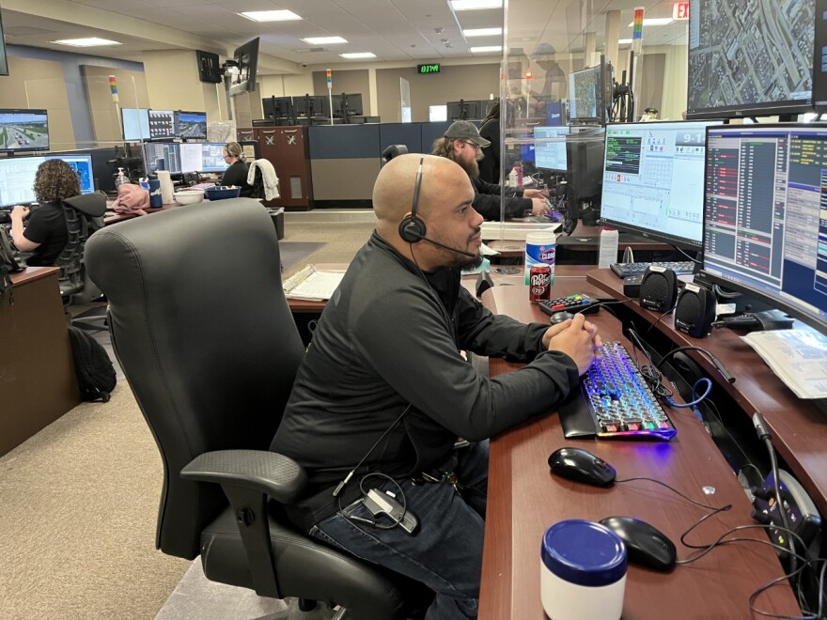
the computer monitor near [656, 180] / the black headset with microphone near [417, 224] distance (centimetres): 88.0
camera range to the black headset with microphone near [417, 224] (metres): 1.809
